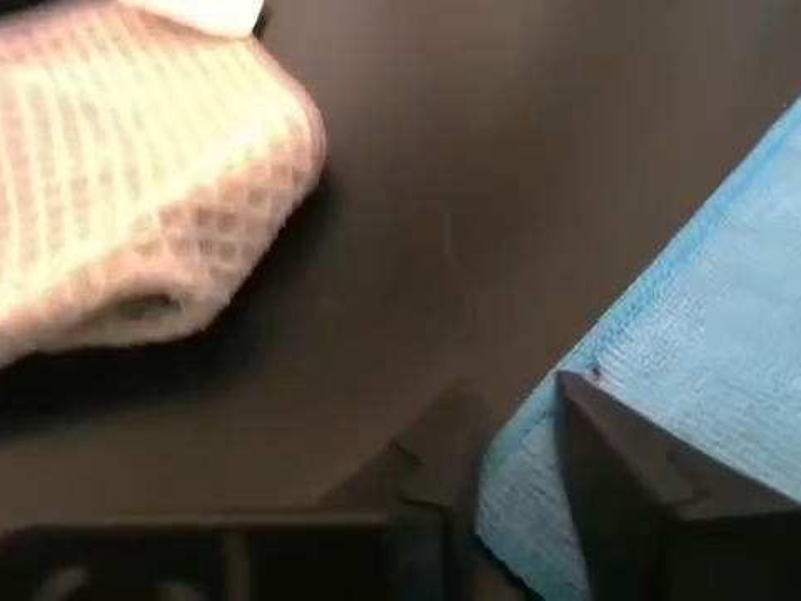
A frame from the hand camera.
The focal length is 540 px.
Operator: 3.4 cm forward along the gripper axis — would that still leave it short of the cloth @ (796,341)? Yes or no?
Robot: No
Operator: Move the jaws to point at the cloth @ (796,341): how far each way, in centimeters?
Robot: 6.3 cm right, 0.7 cm up
